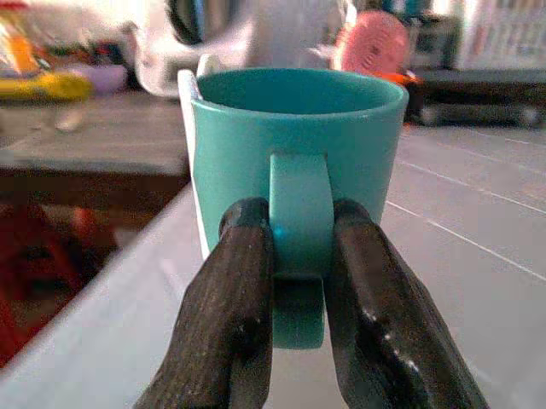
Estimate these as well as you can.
(1) what is distance of the mug at [293, 154] to the camera
I need it in m.
Solution: 0.094
(2) Which one is less deep in the scene, the spot at [101, 385] or the spot at [481, 163]?
Solution: spot at [101, 385]
(3) i need the depth for the spot at [131, 336]
I need it in m.
Solution: 0.184
(4) Camera distance of the spot at [90, 324] (m)?
Solution: 0.193
